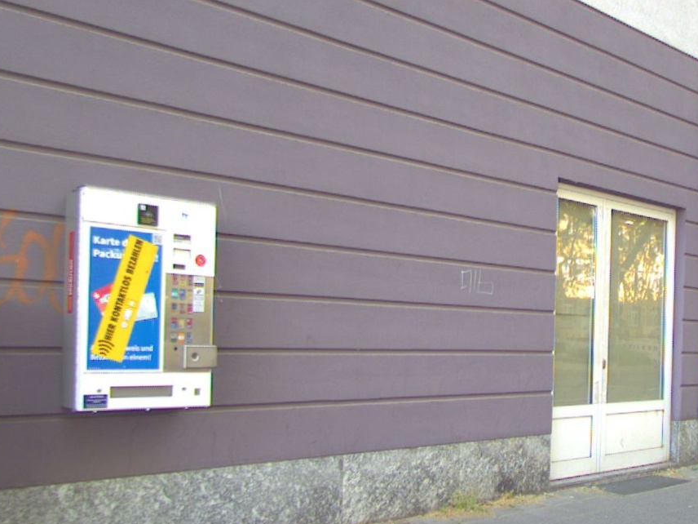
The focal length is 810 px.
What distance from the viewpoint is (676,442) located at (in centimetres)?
748

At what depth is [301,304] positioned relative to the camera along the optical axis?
4.99 metres

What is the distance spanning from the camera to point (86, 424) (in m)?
4.21

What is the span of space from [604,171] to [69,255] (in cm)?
443

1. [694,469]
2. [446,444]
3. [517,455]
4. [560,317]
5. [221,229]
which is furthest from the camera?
[694,469]

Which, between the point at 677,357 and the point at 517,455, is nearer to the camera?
the point at 517,455

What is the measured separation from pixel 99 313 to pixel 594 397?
14.5 ft

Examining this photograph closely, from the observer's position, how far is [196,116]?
185 inches

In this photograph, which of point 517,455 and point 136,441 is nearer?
point 136,441

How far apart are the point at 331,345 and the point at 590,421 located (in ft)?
9.43

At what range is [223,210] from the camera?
4.70 metres

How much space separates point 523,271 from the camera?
617 centimetres

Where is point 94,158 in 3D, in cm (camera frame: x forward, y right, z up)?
(435, -126, 49)

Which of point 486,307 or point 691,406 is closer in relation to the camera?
point 486,307

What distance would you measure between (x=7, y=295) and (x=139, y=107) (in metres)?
1.15

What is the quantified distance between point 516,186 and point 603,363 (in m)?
1.86

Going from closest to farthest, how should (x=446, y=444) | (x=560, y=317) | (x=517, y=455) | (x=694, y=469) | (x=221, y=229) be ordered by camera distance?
(x=221, y=229), (x=446, y=444), (x=517, y=455), (x=560, y=317), (x=694, y=469)

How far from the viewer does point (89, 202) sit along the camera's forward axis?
4.04m

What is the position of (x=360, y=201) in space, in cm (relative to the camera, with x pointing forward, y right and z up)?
(527, 9, 37)

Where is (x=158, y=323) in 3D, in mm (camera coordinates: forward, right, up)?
(4195, -929, -301)

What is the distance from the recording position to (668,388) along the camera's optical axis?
24.6ft

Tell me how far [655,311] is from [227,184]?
4612mm

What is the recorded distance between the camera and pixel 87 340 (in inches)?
157
